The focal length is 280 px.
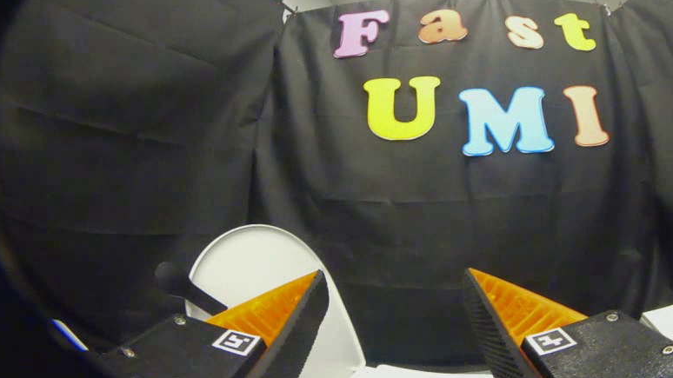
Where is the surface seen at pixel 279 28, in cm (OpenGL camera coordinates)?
(-37.3, 98.5, -132.6)

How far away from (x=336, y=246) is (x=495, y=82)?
97.5 centimetres

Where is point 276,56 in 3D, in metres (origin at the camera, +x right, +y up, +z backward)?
(-0.337, 0.739, -1.281)

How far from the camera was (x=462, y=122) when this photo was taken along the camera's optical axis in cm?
96.0

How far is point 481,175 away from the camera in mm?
918

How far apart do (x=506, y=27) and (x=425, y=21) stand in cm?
39.0

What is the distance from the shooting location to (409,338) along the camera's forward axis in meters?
0.96

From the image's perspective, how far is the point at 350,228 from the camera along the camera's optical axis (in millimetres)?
1071

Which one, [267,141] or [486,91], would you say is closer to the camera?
[486,91]

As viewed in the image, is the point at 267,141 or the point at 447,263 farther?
the point at 267,141

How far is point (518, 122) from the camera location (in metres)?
0.87

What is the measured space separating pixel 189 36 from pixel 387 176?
1.03m

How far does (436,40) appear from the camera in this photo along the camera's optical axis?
1036 millimetres

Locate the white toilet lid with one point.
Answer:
[256,265]

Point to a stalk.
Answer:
(173,278)

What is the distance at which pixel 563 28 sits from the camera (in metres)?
0.80

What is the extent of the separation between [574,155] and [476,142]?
1.323 ft

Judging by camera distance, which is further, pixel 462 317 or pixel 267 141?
pixel 267 141

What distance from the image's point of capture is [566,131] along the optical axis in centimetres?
80.0
